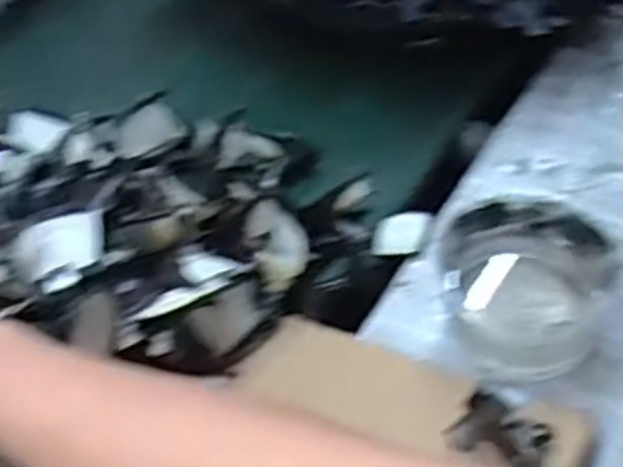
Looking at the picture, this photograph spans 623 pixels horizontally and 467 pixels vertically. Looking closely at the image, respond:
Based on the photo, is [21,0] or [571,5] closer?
[571,5]

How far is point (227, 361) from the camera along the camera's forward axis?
1.908ft

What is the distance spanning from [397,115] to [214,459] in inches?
20.88

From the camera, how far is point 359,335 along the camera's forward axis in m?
0.59

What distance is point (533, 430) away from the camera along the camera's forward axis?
47.4cm

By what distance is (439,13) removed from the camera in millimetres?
704

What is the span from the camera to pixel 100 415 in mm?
334

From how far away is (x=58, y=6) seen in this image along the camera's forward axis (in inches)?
40.64

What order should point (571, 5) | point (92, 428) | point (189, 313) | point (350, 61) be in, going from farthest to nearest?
1. point (350, 61)
2. point (571, 5)
3. point (189, 313)
4. point (92, 428)

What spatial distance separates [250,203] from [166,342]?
18.5 cm

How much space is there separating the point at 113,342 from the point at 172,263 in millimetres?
76

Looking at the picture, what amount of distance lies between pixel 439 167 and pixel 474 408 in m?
0.32

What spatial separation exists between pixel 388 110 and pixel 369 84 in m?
0.04

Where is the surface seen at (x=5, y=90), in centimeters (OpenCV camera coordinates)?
(-35.8, -16.8, 101.5)

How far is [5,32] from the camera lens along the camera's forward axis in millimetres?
1017

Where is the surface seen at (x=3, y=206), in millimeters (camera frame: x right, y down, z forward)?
(-212, -19, 600)

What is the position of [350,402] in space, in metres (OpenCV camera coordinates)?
(0.025, 0.108, 0.543)

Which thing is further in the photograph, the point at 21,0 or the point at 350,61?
the point at 21,0

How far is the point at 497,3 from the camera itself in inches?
27.81

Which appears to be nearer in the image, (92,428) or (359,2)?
(92,428)

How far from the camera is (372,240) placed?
65.9 cm

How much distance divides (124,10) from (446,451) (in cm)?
74.3

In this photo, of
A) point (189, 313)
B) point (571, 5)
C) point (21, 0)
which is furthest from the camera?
point (21, 0)
